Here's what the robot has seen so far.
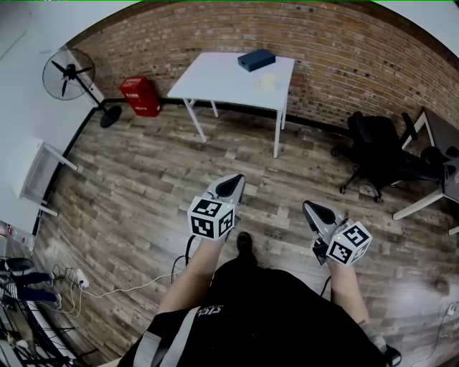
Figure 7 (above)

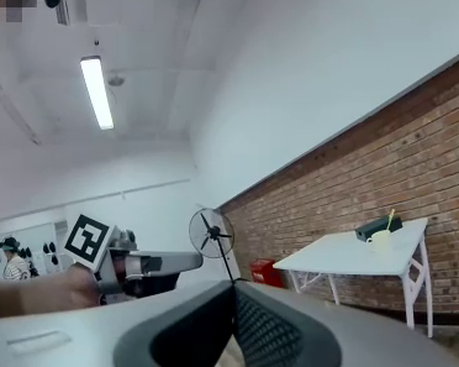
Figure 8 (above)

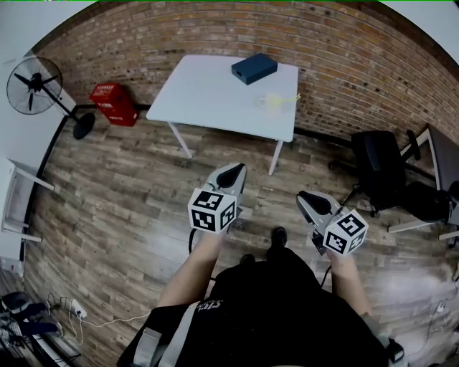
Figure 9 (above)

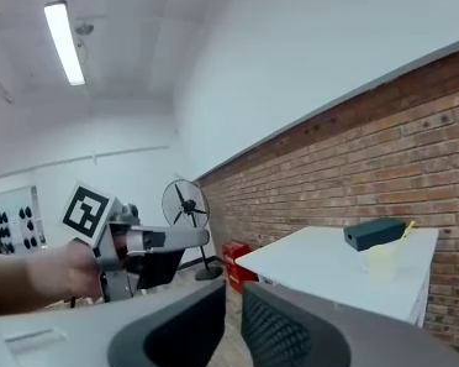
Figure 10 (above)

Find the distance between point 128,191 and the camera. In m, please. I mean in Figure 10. ~2.74m
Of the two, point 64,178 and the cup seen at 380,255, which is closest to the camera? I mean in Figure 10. The cup seen at 380,255
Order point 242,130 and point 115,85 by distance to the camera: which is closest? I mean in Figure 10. Point 242,130
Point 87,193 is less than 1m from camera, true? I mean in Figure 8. No
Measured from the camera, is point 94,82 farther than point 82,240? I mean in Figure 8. Yes
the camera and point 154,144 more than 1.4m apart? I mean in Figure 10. Yes
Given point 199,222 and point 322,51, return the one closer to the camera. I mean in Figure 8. Point 322,51
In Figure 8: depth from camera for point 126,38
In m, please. ~1.59m
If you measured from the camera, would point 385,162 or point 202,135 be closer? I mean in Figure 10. Point 385,162
